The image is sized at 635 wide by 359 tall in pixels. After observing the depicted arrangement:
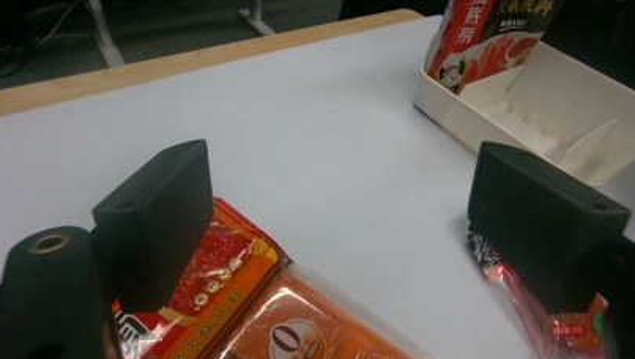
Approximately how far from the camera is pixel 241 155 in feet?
1.121

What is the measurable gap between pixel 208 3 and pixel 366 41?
5.922 ft

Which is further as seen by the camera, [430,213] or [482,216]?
[430,213]

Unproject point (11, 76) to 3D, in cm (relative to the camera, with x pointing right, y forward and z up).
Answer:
(-120.2, 134.2, 40.6)

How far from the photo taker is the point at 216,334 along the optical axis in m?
0.215

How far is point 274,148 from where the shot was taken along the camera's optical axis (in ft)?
1.162

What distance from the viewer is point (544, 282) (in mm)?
78

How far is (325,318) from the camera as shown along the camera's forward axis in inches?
9.03

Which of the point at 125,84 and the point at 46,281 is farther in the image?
the point at 125,84

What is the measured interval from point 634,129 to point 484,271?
251 millimetres

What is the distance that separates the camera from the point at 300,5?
83.94 inches

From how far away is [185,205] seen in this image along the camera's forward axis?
0.081m

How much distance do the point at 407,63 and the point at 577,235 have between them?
0.491 meters

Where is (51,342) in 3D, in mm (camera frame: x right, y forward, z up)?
(-34, 43, -21)

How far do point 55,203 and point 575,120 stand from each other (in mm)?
541

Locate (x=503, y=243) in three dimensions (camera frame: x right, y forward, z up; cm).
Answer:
(4.9, 9.0, -1.7)

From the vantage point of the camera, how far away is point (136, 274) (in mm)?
67

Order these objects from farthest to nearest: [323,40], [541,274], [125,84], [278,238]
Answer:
[323,40], [125,84], [278,238], [541,274]

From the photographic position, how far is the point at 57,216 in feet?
0.878

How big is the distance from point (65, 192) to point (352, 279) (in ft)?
0.807

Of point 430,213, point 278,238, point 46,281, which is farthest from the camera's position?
point 430,213

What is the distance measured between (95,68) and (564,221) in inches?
69.73

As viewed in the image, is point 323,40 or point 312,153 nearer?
point 312,153
